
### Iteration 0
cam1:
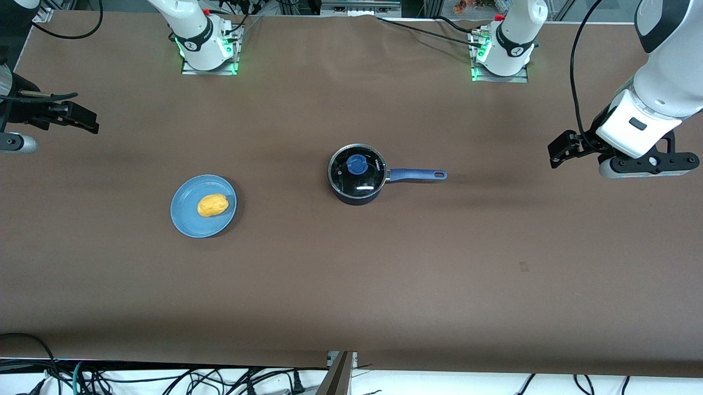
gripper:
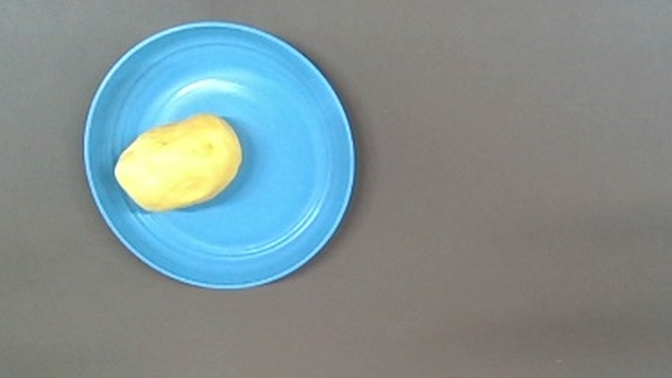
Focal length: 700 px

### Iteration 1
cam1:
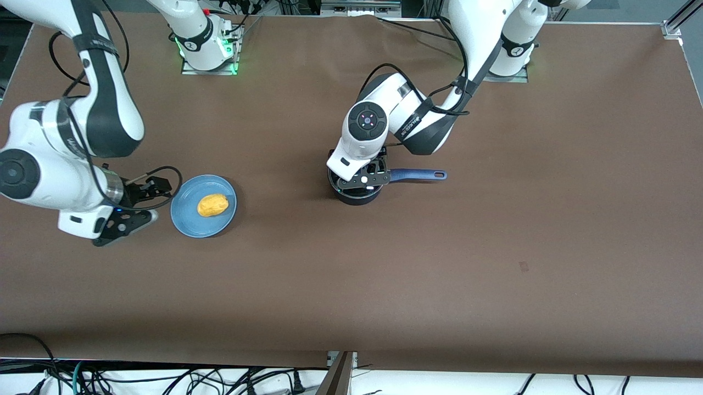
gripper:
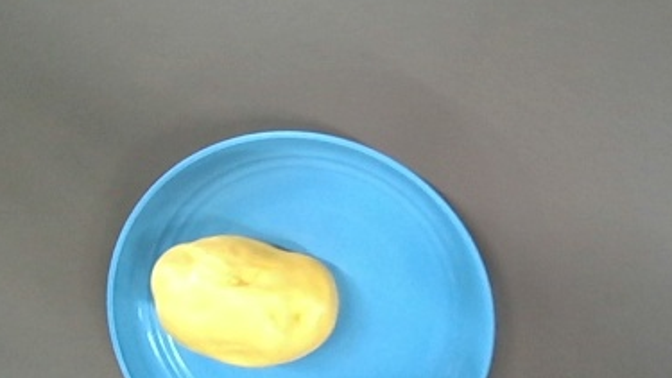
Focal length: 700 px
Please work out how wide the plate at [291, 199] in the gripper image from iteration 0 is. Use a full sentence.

The plate at [291, 199] in the gripper image from iteration 0 has a width of 201 millimeters.

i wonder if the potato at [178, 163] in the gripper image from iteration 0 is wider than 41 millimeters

yes

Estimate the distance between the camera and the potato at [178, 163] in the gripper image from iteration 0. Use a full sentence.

By my estimate, the potato at [178, 163] in the gripper image from iteration 0 is 486 millimeters from the camera.

